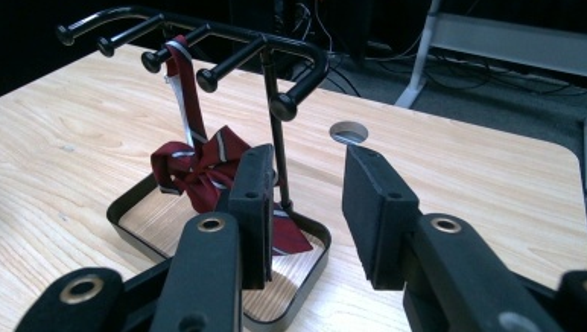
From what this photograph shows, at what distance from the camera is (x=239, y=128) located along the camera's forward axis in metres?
0.442

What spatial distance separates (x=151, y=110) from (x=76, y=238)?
22.5 centimetres

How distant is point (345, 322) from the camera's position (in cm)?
25.7

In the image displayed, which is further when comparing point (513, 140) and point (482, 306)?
point (513, 140)

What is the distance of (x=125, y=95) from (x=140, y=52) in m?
0.164

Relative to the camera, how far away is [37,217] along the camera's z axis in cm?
34.2

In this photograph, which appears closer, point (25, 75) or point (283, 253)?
point (283, 253)

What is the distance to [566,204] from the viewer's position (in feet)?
1.096

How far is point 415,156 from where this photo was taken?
393 mm

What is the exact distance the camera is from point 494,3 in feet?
4.853

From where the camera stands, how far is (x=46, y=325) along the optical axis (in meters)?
0.048

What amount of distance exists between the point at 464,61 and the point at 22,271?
203.5 cm

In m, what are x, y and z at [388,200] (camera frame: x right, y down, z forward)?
(0.021, 0.008, 0.075)

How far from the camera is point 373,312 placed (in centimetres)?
26.1

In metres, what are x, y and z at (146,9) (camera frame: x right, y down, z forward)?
(-0.107, -0.114, 0.235)

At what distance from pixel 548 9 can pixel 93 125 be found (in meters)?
1.759

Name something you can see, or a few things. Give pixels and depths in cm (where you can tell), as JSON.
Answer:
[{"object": "tie", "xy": [198, 162]}, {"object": "rack", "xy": [233, 60], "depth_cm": 17.3}, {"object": "tray", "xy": [137, 236], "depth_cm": 28.5}]

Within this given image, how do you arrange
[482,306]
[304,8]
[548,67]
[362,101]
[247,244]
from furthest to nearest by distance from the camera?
1. [304,8]
2. [548,67]
3. [362,101]
4. [247,244]
5. [482,306]
